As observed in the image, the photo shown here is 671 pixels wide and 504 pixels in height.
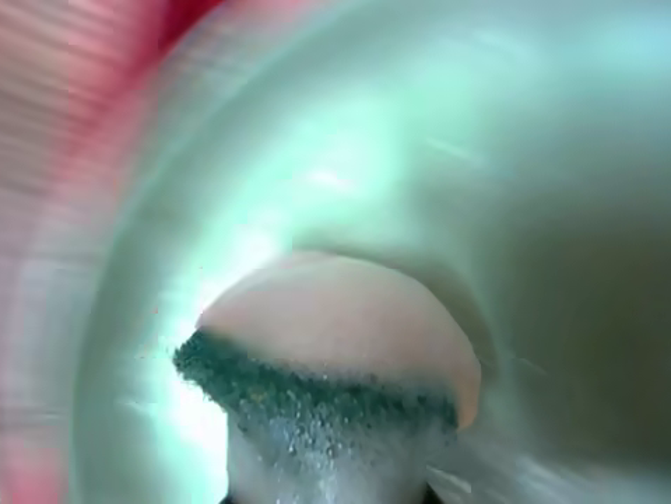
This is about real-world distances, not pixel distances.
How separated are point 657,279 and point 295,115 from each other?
0.238 ft

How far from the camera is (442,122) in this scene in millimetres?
76

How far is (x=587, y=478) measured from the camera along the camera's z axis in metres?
0.098

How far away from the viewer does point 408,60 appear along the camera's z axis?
73 millimetres

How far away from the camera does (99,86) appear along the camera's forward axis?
80mm

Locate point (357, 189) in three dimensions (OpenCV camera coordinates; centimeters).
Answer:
(0.4, -1.1, 8.1)

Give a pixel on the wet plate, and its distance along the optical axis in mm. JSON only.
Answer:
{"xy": [561, 182], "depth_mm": 78}

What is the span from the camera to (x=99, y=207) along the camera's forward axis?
3.43 inches

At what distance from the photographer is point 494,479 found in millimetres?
100

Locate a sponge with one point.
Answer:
(330, 371)

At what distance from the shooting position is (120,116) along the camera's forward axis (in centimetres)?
8.1

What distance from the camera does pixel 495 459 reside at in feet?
0.326

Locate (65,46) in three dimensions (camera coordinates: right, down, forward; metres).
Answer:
(-0.047, -0.035, 0.078)

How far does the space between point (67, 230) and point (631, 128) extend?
4.09 inches

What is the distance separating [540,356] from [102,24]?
101mm

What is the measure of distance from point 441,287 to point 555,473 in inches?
2.04

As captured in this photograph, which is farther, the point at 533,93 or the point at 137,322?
the point at 137,322
